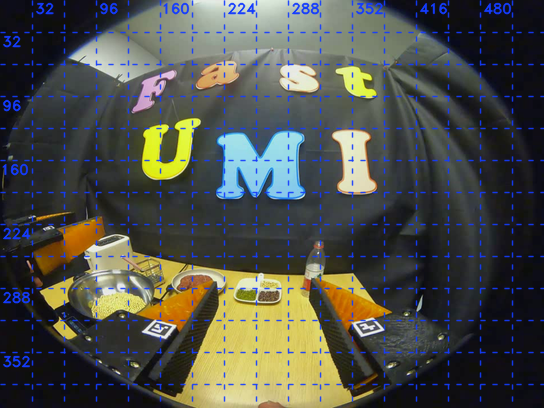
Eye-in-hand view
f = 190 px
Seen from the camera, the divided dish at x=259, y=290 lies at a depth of 571 millimeters.
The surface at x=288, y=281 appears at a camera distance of 656 millimeters.
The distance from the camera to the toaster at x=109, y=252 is 454 millimeters.
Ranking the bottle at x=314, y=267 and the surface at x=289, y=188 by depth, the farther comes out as the surface at x=289, y=188.
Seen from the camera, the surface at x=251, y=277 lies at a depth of 680 millimeters.
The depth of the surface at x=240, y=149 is 712 millimeters.
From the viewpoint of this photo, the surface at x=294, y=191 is 708 millimeters away.
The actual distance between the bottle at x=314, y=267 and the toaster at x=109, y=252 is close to 748 millimeters.
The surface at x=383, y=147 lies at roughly 661 millimeters from the camera.
